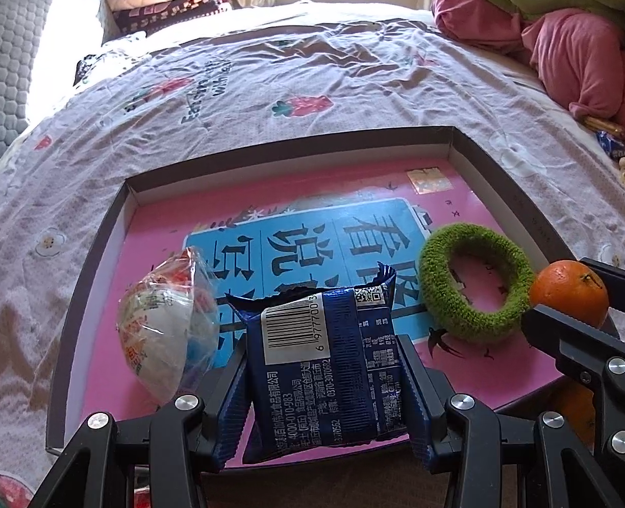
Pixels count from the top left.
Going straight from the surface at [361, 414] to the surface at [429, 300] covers 8.4 cm.
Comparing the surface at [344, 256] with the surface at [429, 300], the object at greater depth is the surface at [344, 256].
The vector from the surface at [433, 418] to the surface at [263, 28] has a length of 84.1 cm.
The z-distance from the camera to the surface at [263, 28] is 63.2 cm.
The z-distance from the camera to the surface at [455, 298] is 14.5 cm.
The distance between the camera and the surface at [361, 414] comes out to 8.9 cm.
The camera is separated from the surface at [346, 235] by 20.8 cm.
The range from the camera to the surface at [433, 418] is 6.8 cm.
